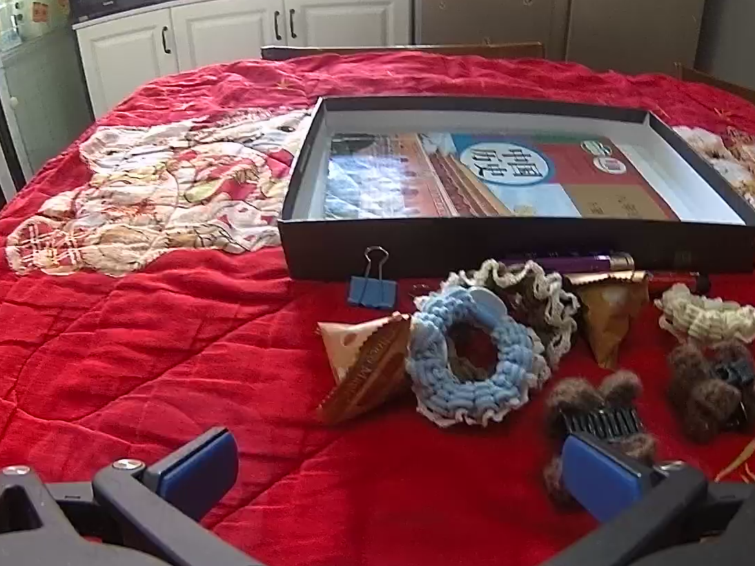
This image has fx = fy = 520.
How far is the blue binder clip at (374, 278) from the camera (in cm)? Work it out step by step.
Physical span ≈ 3.4 cm
Endpoints: (370, 307), (380, 246)
Span in pixels = √((380 − 370)² + (307 − 246)²) = 62 px
Distance from the camera = focal length × physical span / span in pixels = 520 × 3.4 / 62 = 28.5 cm
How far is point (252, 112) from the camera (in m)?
0.516
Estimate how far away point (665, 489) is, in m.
0.084
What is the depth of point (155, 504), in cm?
7.9
